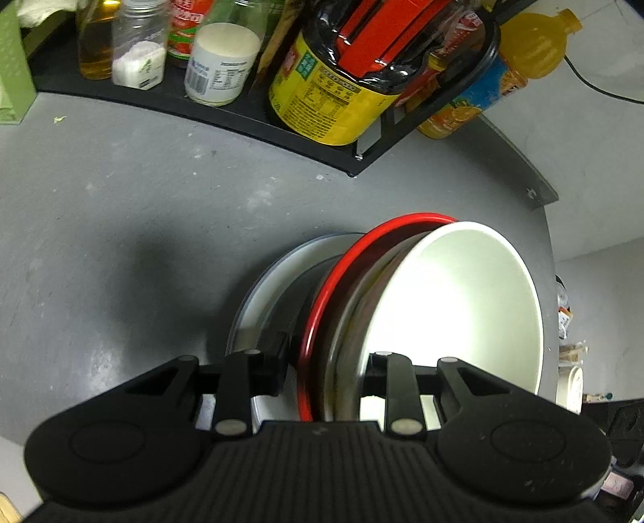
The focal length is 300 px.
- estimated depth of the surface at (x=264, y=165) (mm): 243
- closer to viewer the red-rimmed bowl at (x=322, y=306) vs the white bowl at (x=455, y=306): red-rimmed bowl
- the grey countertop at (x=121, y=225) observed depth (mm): 177
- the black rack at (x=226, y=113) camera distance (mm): 211
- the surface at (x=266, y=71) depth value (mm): 223
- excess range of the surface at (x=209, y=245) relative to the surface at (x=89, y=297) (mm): 50
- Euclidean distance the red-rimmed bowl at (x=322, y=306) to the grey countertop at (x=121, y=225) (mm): 157
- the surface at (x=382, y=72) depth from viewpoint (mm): 177
